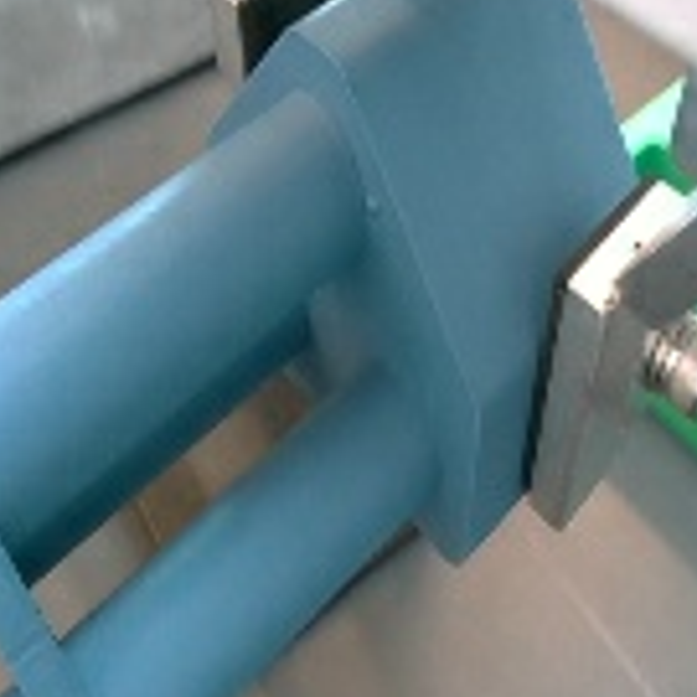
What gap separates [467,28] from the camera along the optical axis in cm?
12.2

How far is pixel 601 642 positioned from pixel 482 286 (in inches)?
8.02

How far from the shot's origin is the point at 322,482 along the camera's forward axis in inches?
4.65

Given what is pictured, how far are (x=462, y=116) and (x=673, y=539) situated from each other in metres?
0.232

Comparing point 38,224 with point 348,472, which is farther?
point 38,224

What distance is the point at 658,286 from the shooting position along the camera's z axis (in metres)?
0.104

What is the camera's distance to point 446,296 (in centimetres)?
11.4

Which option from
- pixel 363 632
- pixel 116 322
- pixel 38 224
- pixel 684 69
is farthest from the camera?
pixel 684 69

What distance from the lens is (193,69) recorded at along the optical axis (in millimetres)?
512

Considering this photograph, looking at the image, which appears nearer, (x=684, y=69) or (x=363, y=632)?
(x=363, y=632)

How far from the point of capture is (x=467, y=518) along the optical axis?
126mm

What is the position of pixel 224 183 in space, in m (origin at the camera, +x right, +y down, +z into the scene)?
(-0.017, -0.017, 0.113)

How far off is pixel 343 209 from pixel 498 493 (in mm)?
42

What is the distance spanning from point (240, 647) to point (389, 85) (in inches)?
2.44

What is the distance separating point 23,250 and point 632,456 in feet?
1.023

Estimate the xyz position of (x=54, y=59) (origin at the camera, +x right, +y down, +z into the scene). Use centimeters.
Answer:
(-16.6, -12.1, 47.9)

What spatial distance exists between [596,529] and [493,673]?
0.065 m

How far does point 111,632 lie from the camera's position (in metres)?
0.105

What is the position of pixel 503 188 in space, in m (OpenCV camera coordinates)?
(0.023, -0.017, 0.121)

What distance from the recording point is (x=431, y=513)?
13.3 cm

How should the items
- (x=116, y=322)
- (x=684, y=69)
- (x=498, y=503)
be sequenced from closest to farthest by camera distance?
(x=116, y=322) → (x=498, y=503) → (x=684, y=69)

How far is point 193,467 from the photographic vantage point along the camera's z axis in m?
0.334

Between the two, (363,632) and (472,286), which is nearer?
(472,286)
